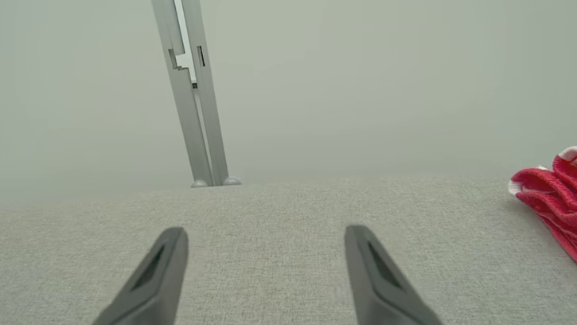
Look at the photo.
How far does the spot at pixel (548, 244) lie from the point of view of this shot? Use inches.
12.8 in.
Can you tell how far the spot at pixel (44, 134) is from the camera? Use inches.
30.7 in.
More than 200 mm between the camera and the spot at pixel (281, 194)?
Yes.
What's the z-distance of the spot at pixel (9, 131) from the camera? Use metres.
0.777 m.
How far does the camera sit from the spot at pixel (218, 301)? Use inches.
11.0 in.
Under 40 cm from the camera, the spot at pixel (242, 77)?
No.
